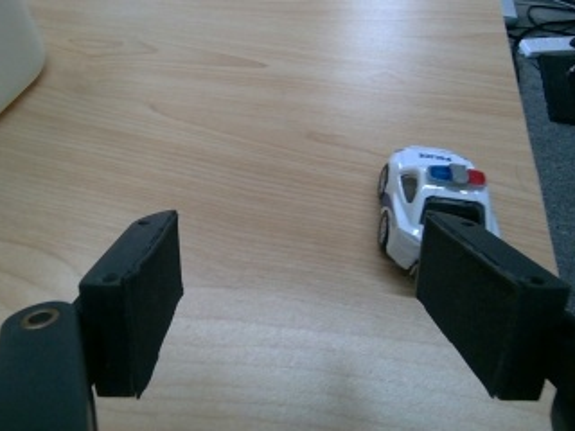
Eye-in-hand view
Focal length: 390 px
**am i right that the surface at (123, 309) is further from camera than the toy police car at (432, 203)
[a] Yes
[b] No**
b

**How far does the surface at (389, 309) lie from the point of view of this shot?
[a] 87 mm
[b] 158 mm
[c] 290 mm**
b

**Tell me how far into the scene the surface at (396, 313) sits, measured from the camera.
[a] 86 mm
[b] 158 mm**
b

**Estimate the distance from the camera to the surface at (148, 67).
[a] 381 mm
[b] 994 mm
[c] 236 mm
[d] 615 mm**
c

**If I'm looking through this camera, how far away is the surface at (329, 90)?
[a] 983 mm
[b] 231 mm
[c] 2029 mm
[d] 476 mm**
b

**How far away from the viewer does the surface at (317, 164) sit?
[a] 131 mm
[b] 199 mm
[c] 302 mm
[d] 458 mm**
b

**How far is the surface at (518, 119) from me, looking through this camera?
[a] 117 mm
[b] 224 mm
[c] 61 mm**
b

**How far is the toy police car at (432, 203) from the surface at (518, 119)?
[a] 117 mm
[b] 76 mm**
a

